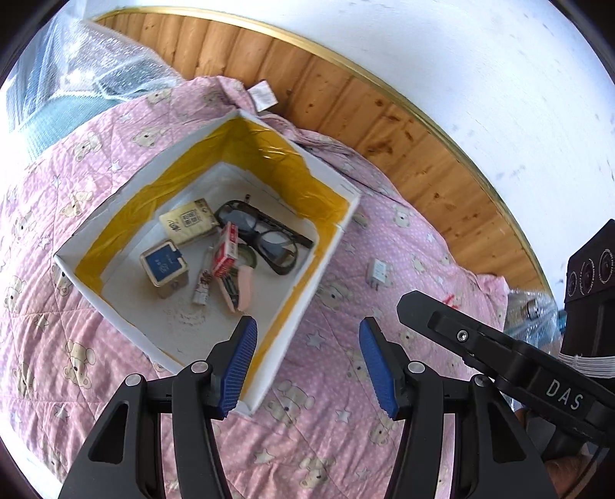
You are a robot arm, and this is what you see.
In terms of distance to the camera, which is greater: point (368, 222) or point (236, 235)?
Checking point (368, 222) against point (236, 235), the farther from the camera turns out to be point (368, 222).

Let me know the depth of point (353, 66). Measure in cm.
Point (353, 66) appears at a camera distance of 33.0 cm.

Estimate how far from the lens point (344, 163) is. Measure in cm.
The distance from the camera to point (344, 163) is 48.4 cm.

